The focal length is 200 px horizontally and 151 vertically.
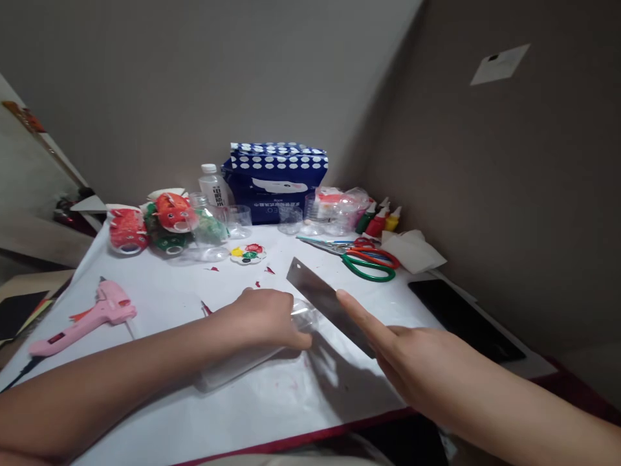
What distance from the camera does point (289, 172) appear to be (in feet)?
1.449

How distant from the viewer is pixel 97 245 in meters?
0.439

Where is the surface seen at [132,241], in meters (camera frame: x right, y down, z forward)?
(-0.367, 0.022, 0.377)

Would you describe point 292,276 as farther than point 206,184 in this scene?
No

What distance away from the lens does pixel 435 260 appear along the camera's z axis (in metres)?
0.438

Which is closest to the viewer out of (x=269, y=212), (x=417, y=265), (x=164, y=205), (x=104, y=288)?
(x=104, y=288)

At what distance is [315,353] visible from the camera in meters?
0.274

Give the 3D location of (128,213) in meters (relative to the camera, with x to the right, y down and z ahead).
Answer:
(-0.451, -0.066, 0.454)

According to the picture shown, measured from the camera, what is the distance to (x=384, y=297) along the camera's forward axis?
0.384 m

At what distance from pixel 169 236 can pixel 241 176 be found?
25.2 centimetres

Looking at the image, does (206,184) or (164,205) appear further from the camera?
(206,184)

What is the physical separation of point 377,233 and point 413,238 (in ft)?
0.298

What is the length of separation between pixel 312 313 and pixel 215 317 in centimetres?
17.1

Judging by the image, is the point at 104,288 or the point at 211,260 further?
the point at 211,260

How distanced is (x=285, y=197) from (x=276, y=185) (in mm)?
51

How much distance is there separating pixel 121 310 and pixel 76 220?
2.306 metres

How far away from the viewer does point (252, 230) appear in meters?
0.527

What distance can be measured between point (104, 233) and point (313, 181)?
1.833 feet

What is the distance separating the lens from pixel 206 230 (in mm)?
437

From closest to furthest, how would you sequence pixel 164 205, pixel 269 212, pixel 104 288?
pixel 104 288
pixel 164 205
pixel 269 212

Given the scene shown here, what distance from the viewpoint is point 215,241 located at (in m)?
0.442

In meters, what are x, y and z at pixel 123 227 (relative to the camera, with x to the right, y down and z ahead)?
(-0.408, -0.016, 0.396)

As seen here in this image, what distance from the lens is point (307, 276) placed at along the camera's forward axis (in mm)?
276
